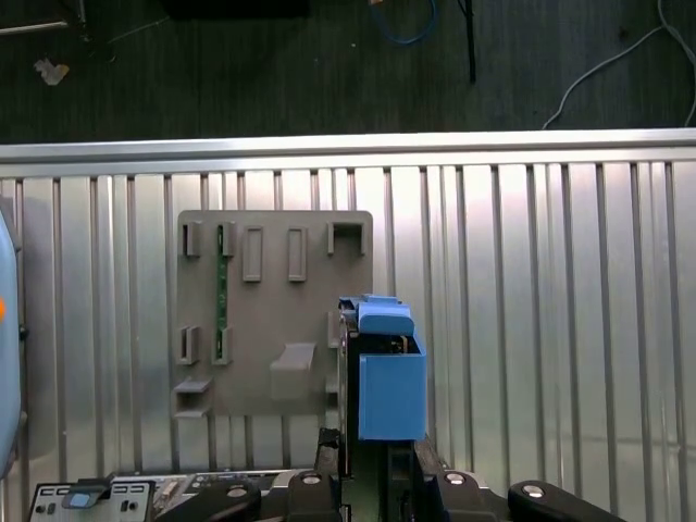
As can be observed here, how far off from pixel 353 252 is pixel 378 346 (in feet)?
1.089

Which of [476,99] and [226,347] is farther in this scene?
[476,99]

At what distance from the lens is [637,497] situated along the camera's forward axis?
47.2 cm

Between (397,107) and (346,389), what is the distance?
1.282 meters

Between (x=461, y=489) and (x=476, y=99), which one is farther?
(x=476, y=99)

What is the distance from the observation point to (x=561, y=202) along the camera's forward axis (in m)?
0.474

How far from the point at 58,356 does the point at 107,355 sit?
52 mm

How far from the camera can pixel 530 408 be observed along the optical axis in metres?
0.470

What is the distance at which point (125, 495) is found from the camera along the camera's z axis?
32.8 cm

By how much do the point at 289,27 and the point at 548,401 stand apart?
49.29 inches

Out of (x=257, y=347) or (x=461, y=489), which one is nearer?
(x=461, y=489)

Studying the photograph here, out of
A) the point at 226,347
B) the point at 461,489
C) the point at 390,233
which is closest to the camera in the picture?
the point at 461,489

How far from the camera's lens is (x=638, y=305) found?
0.475 m

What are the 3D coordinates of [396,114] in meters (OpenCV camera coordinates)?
(0.145, -0.457, 1.292)

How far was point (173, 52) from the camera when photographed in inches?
49.87

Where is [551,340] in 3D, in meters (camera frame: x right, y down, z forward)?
(0.225, 0.082, 0.472)

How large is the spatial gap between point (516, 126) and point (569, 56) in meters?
0.286

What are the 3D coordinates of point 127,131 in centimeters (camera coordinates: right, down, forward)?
(-65.1, -39.9, 125.8)

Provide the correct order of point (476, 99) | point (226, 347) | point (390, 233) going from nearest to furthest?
point (226, 347) < point (390, 233) < point (476, 99)

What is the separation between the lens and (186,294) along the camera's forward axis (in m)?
0.450

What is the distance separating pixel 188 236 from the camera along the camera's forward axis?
43.2 centimetres

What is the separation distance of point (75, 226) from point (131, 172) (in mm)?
83

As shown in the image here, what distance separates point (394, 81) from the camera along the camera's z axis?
1293mm
